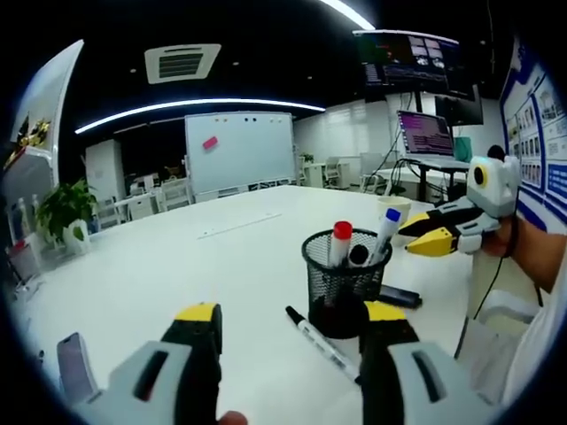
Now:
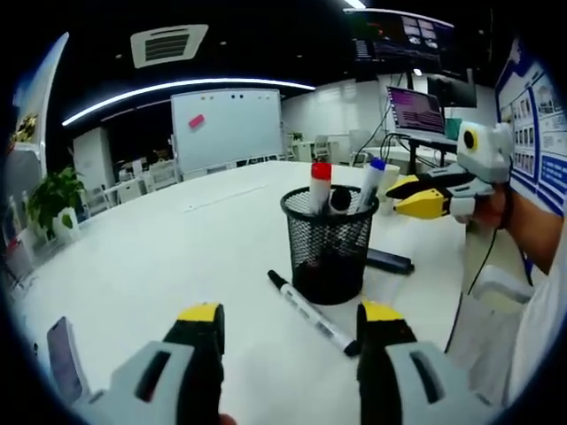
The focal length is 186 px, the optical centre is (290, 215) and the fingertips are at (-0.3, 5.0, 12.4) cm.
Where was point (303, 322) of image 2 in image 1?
[319, 355]
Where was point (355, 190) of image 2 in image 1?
[371, 234]
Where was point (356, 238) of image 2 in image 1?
[370, 280]
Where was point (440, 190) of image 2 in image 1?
[449, 229]
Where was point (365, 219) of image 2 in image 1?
[379, 266]
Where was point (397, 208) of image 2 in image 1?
[408, 248]
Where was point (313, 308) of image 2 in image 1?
[328, 343]
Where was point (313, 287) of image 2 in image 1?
[328, 322]
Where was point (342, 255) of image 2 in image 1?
[356, 293]
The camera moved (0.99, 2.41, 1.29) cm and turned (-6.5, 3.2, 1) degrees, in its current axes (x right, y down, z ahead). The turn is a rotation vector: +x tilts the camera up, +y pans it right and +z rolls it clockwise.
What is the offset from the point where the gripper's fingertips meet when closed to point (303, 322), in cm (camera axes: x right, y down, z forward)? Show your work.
In image 1: (319, 355)
Lens distortion: too large to triangulate
Depth by eye ≈ 15.3 cm
Right of the camera ≈ 1.2 cm
Down from the camera ≈ 9.9 cm
From the fingertips = (right, down, depth) − fingertips = (1.2, 9.9, 15.3) − (-0.3, 5.0, 12.4) = (1.5, 4.9, 2.9) cm
Between the fingers? no
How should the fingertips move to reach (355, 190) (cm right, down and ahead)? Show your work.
In image 1: (371, 234)
Lens distortion: too large to triangulate
Depth by eye ≈ 19.0 cm
Right of the camera ≈ 7.0 cm
Down from the camera ≈ -2.7 cm
From the fingertips = (right, down, depth) − fingertips = (7.0, -2.7, 19.0) − (-0.3, 5.0, 12.4) = (7.3, -7.7, 6.6) cm
Between the fingers? no
